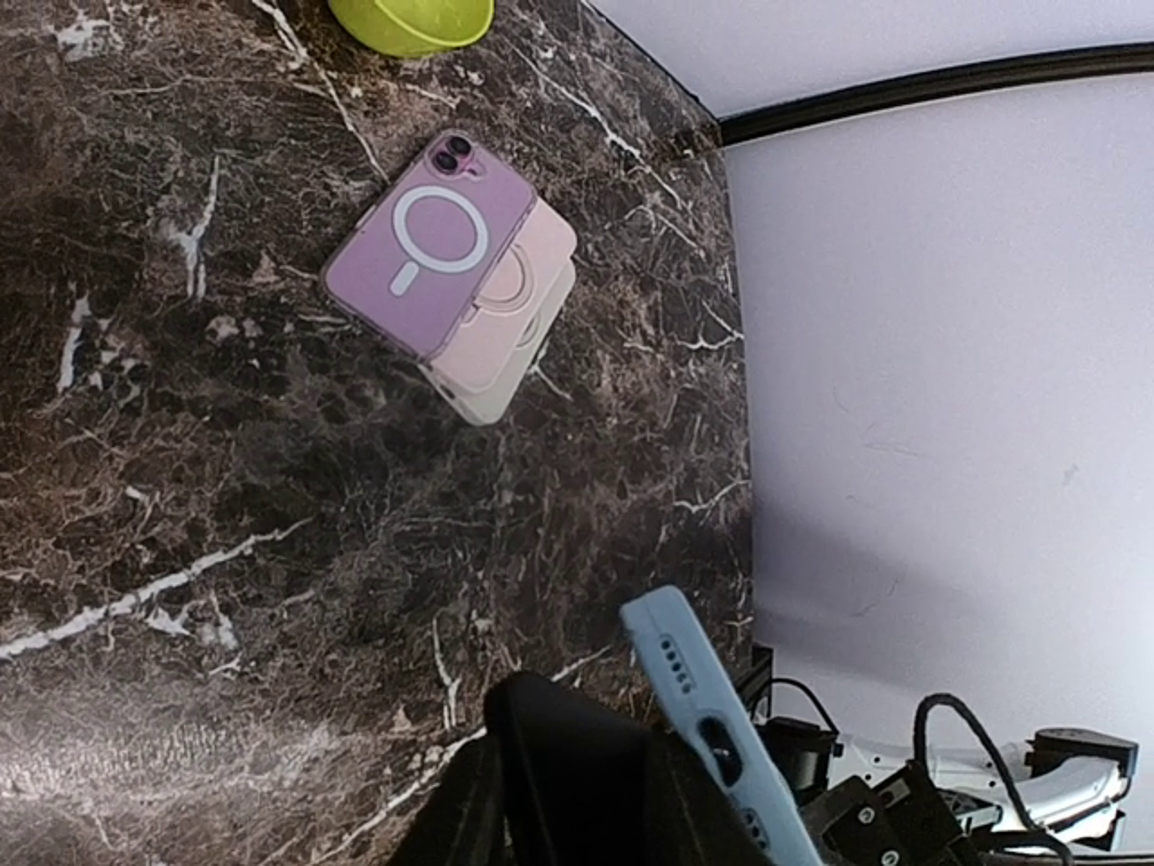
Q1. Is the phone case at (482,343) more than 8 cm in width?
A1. no

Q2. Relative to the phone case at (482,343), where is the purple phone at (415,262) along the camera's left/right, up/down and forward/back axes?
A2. 3.3 cm left, 4.0 cm up, 2.5 cm back

